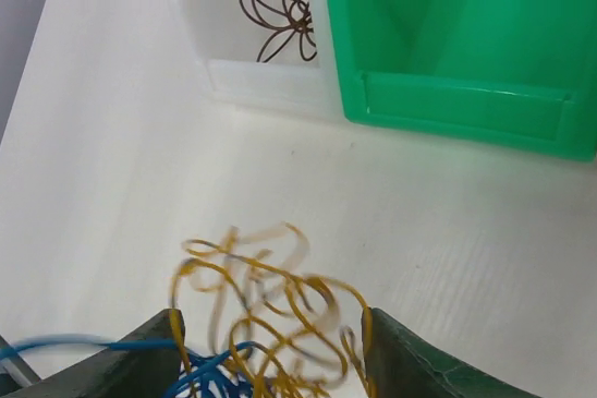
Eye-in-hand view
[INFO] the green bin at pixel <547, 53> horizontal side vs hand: Right.
